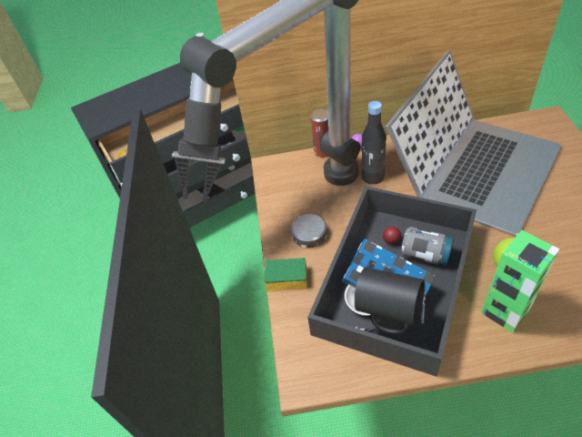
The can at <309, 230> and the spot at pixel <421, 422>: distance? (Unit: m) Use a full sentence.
Taking depth into account, the can at <309, 230> and the spot at pixel <421, 422> are 0.826 m apart.
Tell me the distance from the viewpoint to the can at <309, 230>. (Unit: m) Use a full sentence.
The z-distance from the camera to the can at <309, 230> is 1.158 m.
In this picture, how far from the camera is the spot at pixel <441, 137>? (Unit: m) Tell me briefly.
The spot at pixel <441, 137> sits 1.273 m from the camera.
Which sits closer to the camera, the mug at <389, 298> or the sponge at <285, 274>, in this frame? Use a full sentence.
Between the mug at <389, 298> and the sponge at <285, 274>, the one more in the foreground is the mug.
